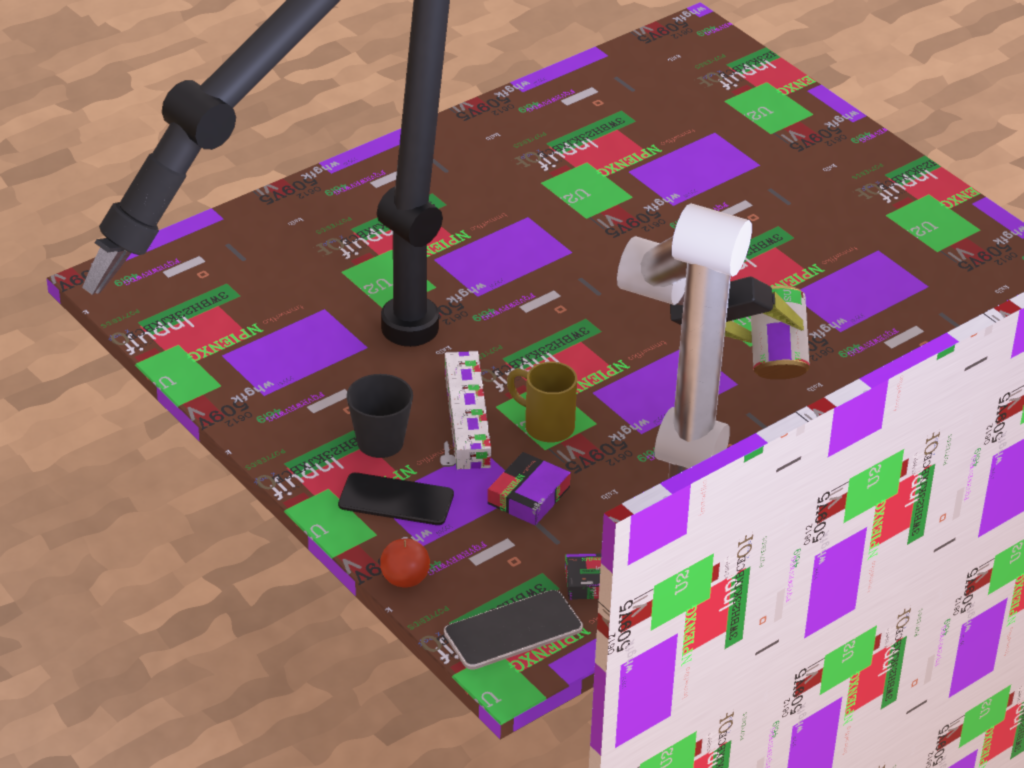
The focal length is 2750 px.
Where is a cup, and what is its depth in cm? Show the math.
Location: (380, 413)
Edges: (379, 374), (379, 457)
Size in the image = 457 − 374 = 83 px
Real size ≈ 11.1 cm
Distance = focal length × real size ÷ size in the image = 2750 × 11.1 ÷ 83 = 367.8 cm
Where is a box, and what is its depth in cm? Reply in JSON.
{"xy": [583, 575], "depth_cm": 344.7}
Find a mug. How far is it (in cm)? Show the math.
Location: (547, 400)
Edges: (542, 362), (542, 440)
Size in the image = 440 − 362 = 78 px
Real size ≈ 10.4 cm
Distance = focal length × real size ÷ size in the image = 2750 × 10.4 ÷ 78 = 366.7 cm
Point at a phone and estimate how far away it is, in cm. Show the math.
Location: (512, 629)
Edges: (454, 649), (572, 609)
Size in the image = √((572 − 454)² + (649 − 609)²) = 125 px
Real size ≈ 16.0 cm
Distance = focal length × real size ÷ size in the image = 2750 × 16.0 ÷ 125 = 352.0 cm
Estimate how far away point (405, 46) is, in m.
5.818
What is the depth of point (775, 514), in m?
3.039
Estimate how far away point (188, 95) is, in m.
3.271
